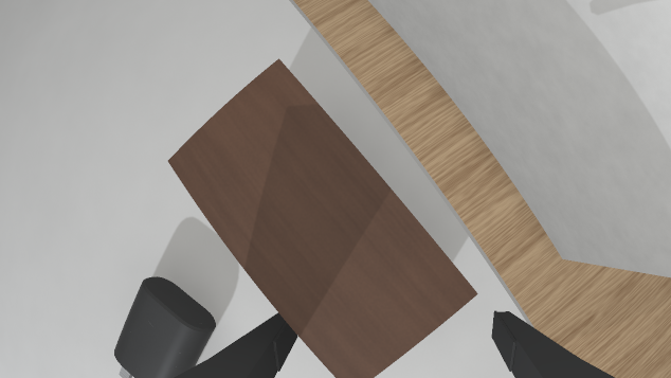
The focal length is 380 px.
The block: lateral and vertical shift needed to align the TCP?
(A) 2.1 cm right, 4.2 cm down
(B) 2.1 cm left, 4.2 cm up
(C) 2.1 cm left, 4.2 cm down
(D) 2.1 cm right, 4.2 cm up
B
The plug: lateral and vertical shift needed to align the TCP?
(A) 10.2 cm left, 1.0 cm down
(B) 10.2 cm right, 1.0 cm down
A
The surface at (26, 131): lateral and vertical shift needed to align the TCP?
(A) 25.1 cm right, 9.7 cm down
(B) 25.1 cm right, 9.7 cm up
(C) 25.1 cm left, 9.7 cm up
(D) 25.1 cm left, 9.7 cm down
C
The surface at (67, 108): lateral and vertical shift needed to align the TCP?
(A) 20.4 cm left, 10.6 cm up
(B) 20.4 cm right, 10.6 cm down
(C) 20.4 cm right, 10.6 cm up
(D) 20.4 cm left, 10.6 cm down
A
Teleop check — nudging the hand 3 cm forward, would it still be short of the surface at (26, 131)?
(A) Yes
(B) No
A
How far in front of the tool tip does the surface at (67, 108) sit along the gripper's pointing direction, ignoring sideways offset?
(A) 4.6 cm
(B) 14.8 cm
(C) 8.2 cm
A
